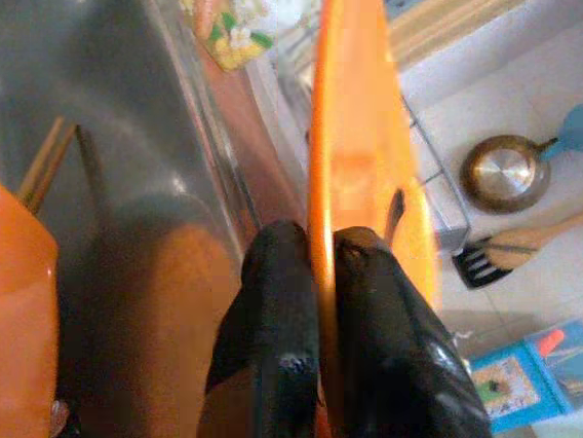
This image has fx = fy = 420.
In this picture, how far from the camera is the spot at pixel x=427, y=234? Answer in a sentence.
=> The spot at pixel x=427, y=234 is at a depth of 8.9 inches.
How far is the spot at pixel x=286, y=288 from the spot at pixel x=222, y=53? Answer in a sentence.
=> The estimated distance from the spot at pixel x=222, y=53 to the spot at pixel x=286, y=288 is 11.8 inches.
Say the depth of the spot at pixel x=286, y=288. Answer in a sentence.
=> The z-distance from the camera to the spot at pixel x=286, y=288 is 2.7 inches.
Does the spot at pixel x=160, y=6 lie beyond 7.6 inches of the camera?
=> Yep.
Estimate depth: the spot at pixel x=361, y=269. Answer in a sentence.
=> The range from the camera to the spot at pixel x=361, y=269 is 2.9 inches.
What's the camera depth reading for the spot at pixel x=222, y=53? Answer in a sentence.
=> Relative to the camera, the spot at pixel x=222, y=53 sits at a depth of 12.9 inches.
